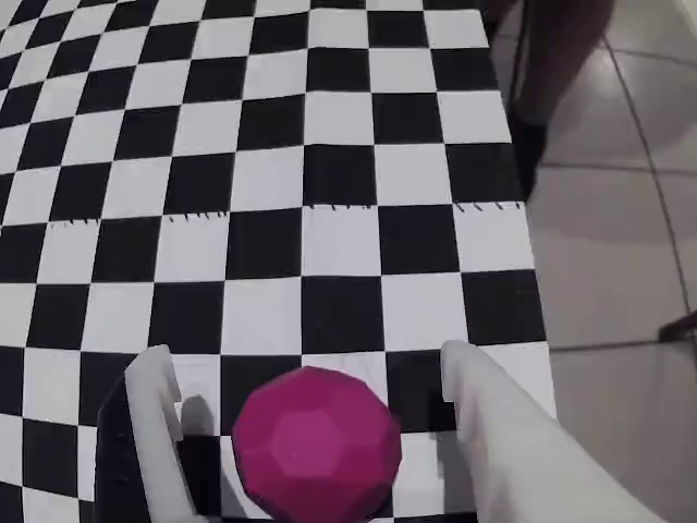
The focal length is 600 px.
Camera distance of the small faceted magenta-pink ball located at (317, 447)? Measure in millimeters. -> 99 millimeters
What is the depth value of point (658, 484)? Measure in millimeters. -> 710 millimeters
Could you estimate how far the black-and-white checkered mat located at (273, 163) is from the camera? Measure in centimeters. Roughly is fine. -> 16 centimeters
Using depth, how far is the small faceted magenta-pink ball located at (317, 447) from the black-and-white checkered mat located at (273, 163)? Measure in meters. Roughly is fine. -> 0.09 meters
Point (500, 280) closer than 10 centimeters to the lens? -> Nope
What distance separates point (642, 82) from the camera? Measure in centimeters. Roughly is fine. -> 102 centimeters
